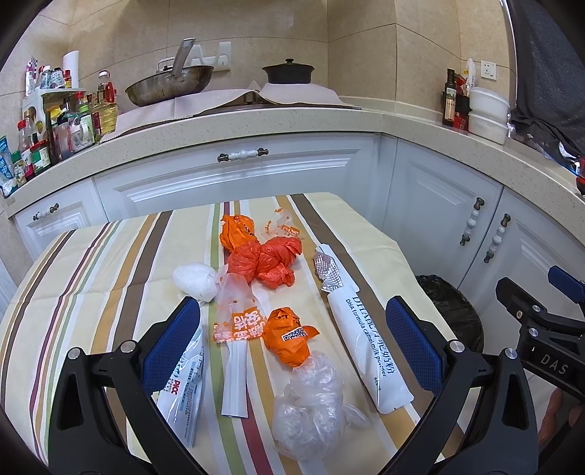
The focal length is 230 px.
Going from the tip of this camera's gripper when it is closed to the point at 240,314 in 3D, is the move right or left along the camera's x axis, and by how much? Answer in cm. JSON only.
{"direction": "left", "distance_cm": 5.2}

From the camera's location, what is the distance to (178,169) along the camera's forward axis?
459mm

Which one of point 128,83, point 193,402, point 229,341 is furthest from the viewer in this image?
point 128,83

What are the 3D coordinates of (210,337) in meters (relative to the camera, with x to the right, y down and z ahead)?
(-0.084, 0.103, 0.201)

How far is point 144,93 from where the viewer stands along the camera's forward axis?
1.501 feet

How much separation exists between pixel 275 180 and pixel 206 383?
19.39 inches

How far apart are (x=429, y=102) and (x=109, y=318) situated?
1.095m

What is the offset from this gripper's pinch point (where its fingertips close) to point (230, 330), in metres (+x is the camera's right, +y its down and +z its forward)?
(-0.060, 0.056, 0.066)

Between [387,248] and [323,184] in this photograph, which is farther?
[323,184]

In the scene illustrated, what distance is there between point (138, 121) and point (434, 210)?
82.8 cm

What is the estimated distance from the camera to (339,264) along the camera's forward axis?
285 mm

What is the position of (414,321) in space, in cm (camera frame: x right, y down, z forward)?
(5.3, 3.8, 8.4)

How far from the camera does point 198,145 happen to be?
17.47 inches

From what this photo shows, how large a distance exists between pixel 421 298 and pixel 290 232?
19.8 centimetres

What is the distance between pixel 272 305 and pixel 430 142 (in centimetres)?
49.0

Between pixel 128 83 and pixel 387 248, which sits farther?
pixel 128 83

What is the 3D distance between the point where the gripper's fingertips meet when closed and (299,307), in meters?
0.115

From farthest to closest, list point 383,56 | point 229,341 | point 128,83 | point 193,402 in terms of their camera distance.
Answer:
1. point 128,83
2. point 383,56
3. point 229,341
4. point 193,402

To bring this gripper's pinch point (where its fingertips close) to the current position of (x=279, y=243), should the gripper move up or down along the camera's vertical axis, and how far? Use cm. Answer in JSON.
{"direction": "up", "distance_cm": 2.7}

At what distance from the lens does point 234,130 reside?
44.5 centimetres

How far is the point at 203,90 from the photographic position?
0.789 metres

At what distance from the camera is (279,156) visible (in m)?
0.537

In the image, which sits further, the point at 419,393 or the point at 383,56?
the point at 383,56

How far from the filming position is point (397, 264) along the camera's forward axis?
0.949ft

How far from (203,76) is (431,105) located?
84.3 cm

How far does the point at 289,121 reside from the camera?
47.5cm

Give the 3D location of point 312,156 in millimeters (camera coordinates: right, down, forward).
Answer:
(50, -210, 570)
